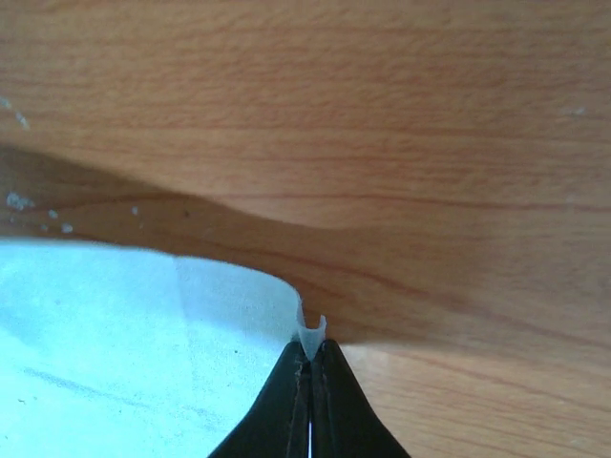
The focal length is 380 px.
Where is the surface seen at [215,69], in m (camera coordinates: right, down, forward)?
(-0.021, -0.037, 0.086)

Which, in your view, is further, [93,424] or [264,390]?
[93,424]

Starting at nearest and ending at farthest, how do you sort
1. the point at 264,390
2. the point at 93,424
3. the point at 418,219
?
the point at 264,390, the point at 418,219, the point at 93,424

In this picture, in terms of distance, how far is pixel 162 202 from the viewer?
99 millimetres

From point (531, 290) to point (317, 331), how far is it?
2.09 inches

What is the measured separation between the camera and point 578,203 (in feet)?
0.265

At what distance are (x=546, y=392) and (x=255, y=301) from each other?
79 millimetres

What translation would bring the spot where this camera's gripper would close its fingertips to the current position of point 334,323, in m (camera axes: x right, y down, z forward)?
(0.006, -0.006, 0.006)

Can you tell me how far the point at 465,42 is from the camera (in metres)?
0.075

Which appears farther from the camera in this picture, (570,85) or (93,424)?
(93,424)

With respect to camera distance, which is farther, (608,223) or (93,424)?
(93,424)

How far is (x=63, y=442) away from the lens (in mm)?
141

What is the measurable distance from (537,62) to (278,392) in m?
0.081

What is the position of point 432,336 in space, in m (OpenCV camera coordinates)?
(0.033, 0.028, 0.097)

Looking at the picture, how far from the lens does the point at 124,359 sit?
11.5cm

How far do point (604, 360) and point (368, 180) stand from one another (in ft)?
0.239

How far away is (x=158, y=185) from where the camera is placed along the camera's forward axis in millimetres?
98

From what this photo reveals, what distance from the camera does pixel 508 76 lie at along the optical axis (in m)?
0.076

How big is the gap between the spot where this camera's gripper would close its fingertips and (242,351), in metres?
0.021

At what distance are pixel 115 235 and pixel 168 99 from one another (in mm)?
42

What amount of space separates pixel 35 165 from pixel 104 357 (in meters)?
0.061

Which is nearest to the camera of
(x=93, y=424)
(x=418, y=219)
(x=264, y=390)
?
(x=264, y=390)

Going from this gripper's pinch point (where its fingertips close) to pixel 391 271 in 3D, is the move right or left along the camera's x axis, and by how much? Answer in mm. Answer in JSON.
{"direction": "right", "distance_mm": 20}

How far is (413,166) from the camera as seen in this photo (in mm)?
85

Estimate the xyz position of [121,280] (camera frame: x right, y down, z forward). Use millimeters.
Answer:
(-52, 15, 105)

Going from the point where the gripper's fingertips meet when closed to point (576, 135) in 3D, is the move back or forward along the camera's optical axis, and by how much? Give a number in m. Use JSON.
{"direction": "back", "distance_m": 0.019}

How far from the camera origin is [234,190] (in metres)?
0.095
